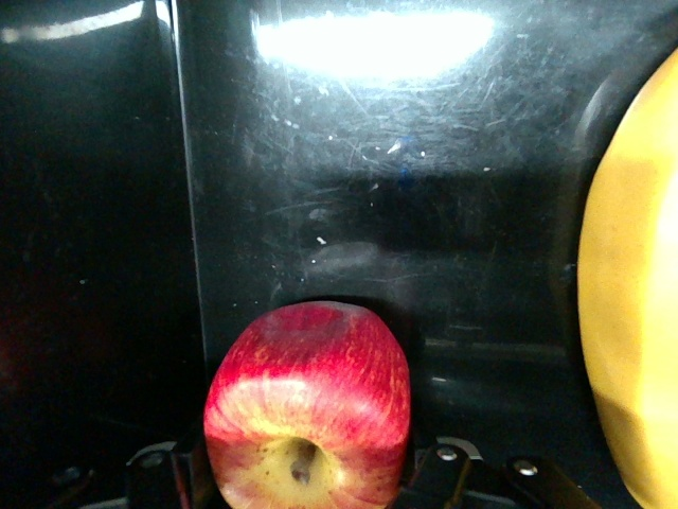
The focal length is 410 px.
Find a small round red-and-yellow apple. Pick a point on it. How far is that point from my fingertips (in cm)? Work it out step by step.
Where the fingertips would meet: pixel (316, 414), depth ≈ 16.4 cm
Small round red-and-yellow apple: pixel (307, 408), depth ≈ 10.9 cm
Forward = object depth − fingertip depth = 10.9 − 16.4 = -5.5 cm
Right of the fingertips ≈ 0.1 cm
Down from the fingertips ≈ -2.2 cm
Straight-line distance = √(forward² + right² + down²) = √((-5.5)² + 0.1² + (-2.2)²) = 5.9 cm
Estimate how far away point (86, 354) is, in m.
0.12
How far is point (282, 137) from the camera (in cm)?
15.2
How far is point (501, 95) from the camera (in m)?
0.14
